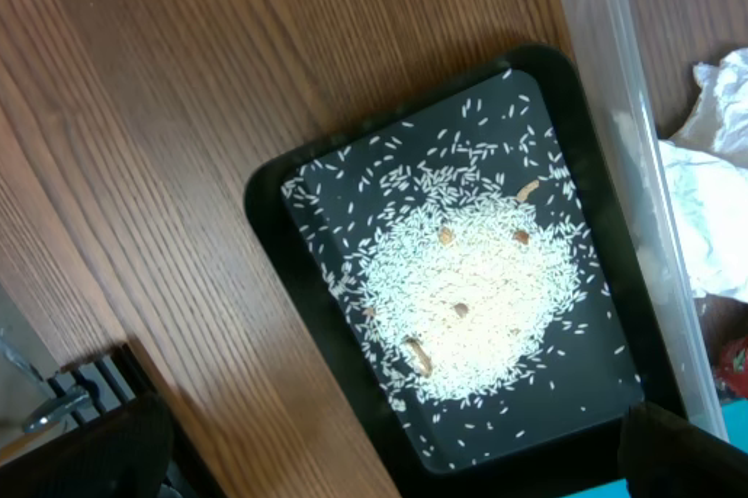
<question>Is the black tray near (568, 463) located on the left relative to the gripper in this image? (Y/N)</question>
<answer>N</answer>
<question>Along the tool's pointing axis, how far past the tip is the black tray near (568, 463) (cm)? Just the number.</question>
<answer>15.9</answer>
